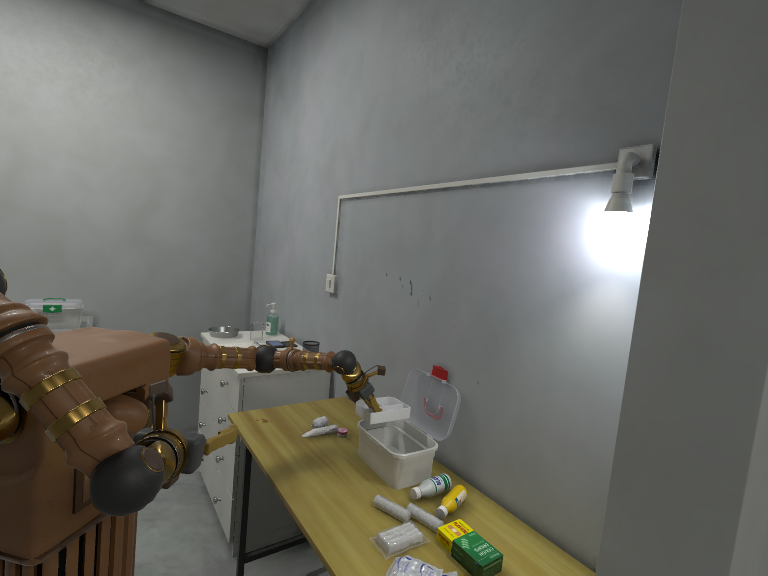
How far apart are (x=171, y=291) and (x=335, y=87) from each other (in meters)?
1.741

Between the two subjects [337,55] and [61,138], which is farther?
[61,138]

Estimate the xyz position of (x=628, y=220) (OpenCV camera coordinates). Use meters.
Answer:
(0.501, -0.138, 0.828)

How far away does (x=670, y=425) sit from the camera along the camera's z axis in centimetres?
72.7

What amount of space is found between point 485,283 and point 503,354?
21.4 cm

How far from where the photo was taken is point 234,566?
5.818ft

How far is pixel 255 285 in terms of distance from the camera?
118.07 inches

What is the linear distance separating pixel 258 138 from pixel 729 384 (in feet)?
9.839

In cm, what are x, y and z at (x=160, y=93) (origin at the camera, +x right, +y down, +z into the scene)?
(-142.2, -123.8, 257.4)

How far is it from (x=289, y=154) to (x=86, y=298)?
1534 millimetres

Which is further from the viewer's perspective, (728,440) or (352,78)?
(352,78)

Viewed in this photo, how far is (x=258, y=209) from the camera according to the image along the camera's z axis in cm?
298.9

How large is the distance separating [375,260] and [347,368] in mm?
639

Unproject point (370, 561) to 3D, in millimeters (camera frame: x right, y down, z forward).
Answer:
(-30, 603, 892)

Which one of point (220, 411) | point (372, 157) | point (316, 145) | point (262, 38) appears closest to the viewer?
point (372, 157)

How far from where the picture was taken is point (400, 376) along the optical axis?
1538mm

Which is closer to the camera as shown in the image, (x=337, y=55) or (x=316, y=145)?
(x=337, y=55)

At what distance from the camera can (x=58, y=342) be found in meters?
0.849

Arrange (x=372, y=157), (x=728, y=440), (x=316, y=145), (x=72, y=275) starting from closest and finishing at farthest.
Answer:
(x=728, y=440), (x=372, y=157), (x=316, y=145), (x=72, y=275)

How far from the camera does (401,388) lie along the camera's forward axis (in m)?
1.531

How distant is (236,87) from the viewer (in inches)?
111.15

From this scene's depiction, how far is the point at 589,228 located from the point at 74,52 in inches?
114.04

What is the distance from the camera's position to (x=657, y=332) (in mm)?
747
